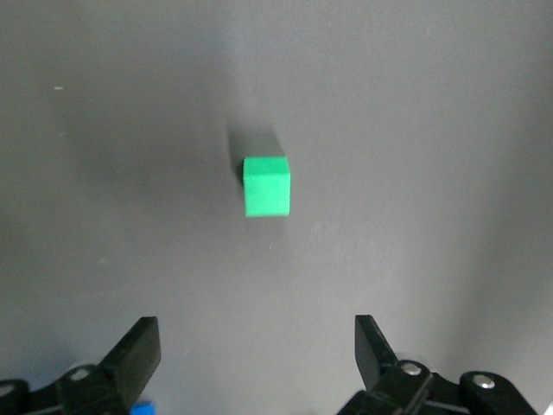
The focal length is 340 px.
(1) How far should I advance the hand so its fingertips are level with the green cube @ (265, 173)?
(A) 16.6 cm (B) 10.3 cm (C) 4.0 cm (D) 6.5 cm
Solution: B
